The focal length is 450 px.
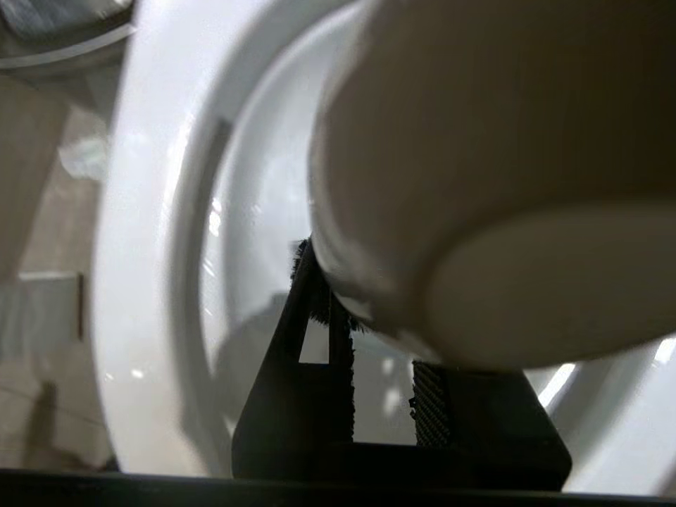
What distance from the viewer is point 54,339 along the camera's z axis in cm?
61.5

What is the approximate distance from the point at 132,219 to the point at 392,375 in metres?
0.224

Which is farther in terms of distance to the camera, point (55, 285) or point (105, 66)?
point (55, 285)

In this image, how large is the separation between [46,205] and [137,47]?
539 millimetres

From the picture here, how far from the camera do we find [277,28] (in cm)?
25.8

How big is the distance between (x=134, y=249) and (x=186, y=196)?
0.131ft

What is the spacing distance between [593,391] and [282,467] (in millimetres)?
274

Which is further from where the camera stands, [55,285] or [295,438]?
[55,285]

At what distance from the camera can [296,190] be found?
0.360 m

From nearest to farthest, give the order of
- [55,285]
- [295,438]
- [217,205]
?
[295,438] < [217,205] < [55,285]

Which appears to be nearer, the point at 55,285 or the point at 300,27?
the point at 300,27

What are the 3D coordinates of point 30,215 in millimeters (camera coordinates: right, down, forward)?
(-448, -55, 653)

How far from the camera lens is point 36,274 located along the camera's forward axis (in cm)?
66.2

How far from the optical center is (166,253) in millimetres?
242

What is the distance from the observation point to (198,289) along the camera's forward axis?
278mm

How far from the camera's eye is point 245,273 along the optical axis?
1.072ft

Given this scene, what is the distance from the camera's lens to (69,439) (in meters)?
0.683

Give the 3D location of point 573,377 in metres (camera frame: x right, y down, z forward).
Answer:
(0.155, 0.081, 0.298)

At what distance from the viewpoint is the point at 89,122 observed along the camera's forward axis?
0.648 meters

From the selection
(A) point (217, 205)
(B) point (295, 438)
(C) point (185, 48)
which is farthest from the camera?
(A) point (217, 205)

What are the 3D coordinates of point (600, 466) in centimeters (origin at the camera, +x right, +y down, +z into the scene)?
(14.7, 11.9, 25.2)

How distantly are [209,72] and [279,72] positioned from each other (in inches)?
2.89

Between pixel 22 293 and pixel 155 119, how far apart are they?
425mm
